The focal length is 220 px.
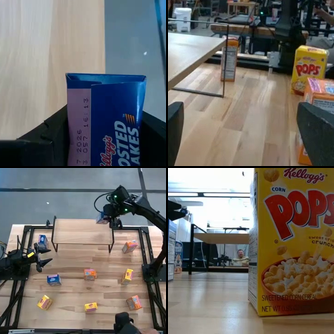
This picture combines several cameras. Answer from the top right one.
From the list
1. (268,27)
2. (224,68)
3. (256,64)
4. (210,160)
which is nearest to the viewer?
(210,160)

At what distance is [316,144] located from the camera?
9.3 centimetres

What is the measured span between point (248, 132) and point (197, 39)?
0.721 ft

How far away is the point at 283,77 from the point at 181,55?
43.7cm

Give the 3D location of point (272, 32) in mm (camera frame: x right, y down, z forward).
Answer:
(162, -392, 1721)

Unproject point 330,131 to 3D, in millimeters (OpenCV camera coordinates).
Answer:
(28, 17, 83)

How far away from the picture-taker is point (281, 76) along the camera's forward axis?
0.727 meters

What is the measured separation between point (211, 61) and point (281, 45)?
0.255 metres

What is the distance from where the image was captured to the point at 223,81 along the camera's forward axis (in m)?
0.599

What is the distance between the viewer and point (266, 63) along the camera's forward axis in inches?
31.78

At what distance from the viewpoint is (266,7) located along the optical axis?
6.180 feet

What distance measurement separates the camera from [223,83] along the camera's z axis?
595mm

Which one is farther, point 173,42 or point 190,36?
point 190,36

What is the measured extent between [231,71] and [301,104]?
53.9 cm

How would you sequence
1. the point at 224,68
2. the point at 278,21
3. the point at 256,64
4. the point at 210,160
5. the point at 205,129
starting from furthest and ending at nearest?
1. the point at 256,64
2. the point at 278,21
3. the point at 224,68
4. the point at 205,129
5. the point at 210,160

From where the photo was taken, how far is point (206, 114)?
46.3 cm

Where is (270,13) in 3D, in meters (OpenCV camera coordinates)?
(0.175, -0.644, 2.047)

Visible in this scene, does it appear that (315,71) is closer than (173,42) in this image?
No

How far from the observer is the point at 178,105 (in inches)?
3.81

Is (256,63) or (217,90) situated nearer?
(217,90)

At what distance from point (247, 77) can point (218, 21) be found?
1382 mm

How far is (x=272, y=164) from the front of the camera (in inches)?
13.79

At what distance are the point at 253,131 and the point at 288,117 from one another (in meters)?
0.103
